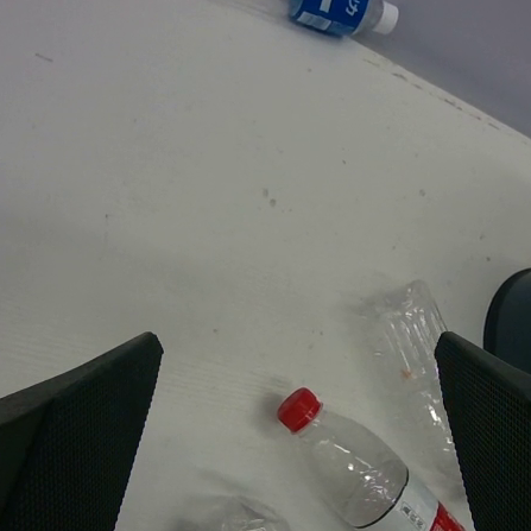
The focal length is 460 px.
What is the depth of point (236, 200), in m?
0.415
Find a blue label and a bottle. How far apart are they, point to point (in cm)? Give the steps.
Blue label: at (337, 17), depth ≈ 48.2 cm
Bottle: at (364, 480), depth ≈ 33.7 cm
Difference across the image ≈ 42.5 cm
Depth difference = 48.2 - 33.7 = 14.5 cm
Straight-line distance = √(difference across the image² + depth difference²) = √(42.5² + 14.5²) = 44.9 cm
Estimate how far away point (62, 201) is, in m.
0.353
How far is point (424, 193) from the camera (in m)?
0.514
